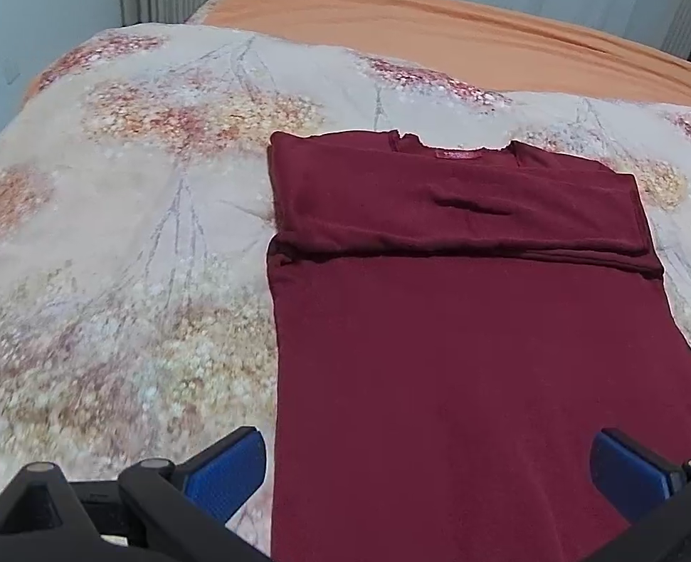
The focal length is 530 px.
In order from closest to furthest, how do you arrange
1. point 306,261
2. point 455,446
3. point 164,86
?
1. point 455,446
2. point 306,261
3. point 164,86

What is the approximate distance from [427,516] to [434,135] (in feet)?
1.52

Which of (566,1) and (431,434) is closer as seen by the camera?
(431,434)

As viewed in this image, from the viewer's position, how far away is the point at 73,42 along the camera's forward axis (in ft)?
6.42

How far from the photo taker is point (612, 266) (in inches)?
20.47

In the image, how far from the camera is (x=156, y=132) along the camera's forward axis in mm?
565

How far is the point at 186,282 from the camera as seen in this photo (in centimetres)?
44.9

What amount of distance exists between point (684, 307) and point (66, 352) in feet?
1.98

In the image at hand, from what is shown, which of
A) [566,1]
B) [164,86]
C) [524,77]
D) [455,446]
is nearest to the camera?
[455,446]

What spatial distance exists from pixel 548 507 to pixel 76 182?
0.55 meters

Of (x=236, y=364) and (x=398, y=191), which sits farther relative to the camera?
(x=398, y=191)

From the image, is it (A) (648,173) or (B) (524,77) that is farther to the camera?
(B) (524,77)

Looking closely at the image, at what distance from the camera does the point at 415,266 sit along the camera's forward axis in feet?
1.64

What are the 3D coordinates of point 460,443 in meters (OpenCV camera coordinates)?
(0.084, 0.122, 0.374)

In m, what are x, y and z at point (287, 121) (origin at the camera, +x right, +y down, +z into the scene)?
(-0.073, -0.192, 0.616)

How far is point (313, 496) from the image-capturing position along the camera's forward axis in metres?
0.34

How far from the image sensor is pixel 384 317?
0.45 metres

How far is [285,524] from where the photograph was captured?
12.85 inches

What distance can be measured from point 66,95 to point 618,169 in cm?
74.7

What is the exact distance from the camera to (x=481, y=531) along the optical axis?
32.9 centimetres

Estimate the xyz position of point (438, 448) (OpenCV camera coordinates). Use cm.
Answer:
(6.7, 12.4, 37.1)

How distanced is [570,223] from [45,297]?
0.54 m

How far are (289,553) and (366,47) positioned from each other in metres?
1.04
